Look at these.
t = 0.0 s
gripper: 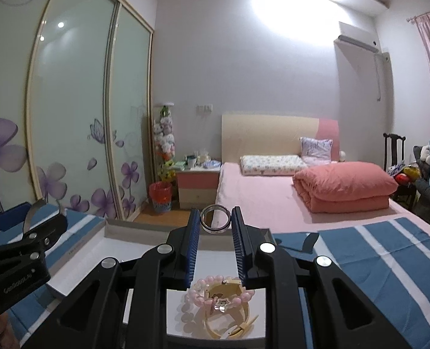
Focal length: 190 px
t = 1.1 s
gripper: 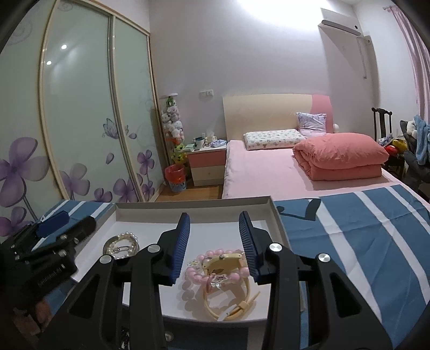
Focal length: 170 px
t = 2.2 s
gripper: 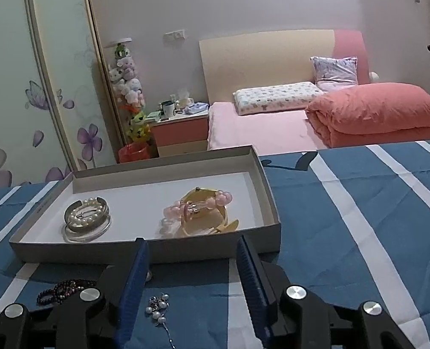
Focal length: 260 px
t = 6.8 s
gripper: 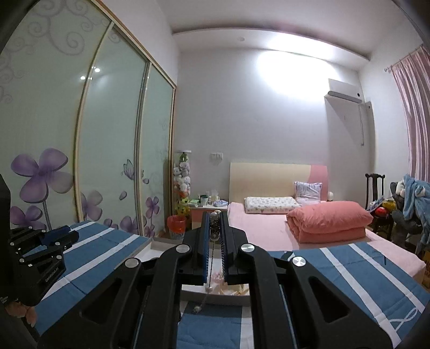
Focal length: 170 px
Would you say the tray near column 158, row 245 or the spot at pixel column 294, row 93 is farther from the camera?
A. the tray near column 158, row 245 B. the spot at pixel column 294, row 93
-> B. the spot at pixel column 294, row 93
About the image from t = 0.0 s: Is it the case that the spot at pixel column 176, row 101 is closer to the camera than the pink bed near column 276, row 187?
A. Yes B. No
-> B. No
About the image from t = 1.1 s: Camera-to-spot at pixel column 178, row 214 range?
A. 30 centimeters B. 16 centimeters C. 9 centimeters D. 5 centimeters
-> A. 30 centimeters
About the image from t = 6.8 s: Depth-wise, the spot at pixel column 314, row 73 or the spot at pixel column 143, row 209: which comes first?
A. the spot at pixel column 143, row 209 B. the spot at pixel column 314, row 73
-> A. the spot at pixel column 143, row 209
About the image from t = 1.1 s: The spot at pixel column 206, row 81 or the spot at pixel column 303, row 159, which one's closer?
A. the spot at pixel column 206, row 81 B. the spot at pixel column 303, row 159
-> B. the spot at pixel column 303, row 159
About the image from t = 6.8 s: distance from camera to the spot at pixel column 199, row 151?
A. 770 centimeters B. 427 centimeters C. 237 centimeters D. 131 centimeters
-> C. 237 centimeters
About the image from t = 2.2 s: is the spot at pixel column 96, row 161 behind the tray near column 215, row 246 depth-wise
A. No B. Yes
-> B. Yes
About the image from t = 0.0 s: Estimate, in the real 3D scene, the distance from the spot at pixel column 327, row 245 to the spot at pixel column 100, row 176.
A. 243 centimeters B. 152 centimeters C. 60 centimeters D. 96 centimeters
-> B. 152 centimeters
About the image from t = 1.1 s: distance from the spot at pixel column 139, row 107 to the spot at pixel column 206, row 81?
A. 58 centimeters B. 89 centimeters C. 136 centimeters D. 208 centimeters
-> B. 89 centimeters
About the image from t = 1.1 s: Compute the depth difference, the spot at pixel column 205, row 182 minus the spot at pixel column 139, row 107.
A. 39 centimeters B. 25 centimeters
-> A. 39 centimeters
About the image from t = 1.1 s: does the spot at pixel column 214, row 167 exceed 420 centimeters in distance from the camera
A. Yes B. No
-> B. No
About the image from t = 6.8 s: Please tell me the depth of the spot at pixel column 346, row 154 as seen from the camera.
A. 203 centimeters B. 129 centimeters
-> A. 203 centimeters
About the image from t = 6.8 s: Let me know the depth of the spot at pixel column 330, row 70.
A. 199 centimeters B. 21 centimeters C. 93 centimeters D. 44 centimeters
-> A. 199 centimeters
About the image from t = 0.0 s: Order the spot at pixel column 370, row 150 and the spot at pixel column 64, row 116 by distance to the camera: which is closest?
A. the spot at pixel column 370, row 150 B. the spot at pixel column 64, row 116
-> B. the spot at pixel column 64, row 116
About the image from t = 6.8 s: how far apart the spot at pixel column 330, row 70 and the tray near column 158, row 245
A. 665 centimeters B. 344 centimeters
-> B. 344 centimeters
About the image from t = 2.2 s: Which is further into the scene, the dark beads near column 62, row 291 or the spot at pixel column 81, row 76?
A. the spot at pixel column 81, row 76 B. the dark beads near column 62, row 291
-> A. the spot at pixel column 81, row 76
